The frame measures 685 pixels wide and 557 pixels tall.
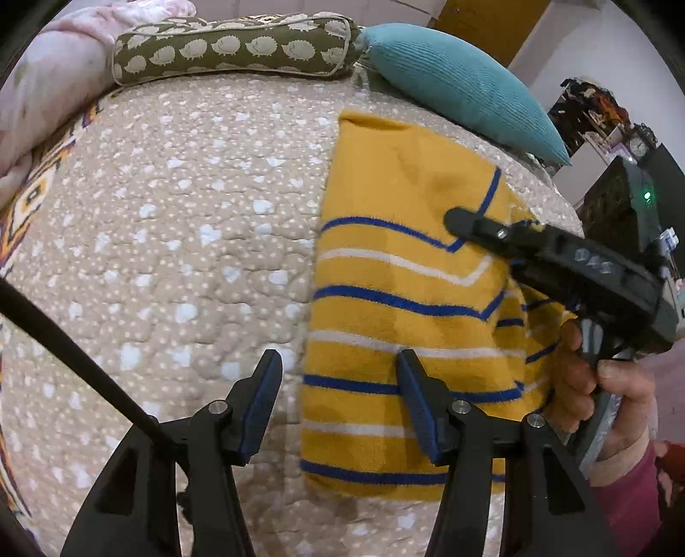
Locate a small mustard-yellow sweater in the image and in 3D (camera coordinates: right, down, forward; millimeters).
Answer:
(403, 300), at (34, 6, 141)

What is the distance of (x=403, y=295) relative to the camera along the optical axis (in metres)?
0.143

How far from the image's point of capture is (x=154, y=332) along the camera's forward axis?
0.434 ft

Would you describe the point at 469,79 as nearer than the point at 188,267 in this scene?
No

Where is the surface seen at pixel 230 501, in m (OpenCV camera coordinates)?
(-0.026, 0.050, 0.043)

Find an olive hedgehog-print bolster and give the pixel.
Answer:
(231, 49)

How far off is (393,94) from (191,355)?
449 millimetres

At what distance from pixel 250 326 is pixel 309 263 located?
5.9 centimetres

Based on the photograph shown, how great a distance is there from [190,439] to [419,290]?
0.133 m

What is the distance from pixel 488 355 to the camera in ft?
0.412

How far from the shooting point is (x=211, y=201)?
18.2 centimetres

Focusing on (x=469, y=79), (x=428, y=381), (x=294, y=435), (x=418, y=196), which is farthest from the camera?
(x=469, y=79)

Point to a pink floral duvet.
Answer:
[47,86]

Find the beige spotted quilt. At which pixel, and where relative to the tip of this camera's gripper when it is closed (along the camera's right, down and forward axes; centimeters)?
[180, 240], offset (-11.5, -6.9, 3.2)

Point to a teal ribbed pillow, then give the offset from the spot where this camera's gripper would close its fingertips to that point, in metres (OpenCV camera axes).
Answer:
(463, 82), offset (0.182, -0.342, 0.141)

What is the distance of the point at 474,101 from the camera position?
295 millimetres

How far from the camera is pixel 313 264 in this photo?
18.0cm

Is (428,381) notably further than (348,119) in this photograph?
No

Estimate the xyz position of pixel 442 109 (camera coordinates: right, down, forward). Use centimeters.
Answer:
(16.2, -28.6, 32.9)

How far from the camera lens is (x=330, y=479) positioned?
0.104 m

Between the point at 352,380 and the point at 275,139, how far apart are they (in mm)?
239

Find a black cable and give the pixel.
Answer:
(73, 356)

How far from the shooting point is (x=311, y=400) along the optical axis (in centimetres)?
12.2
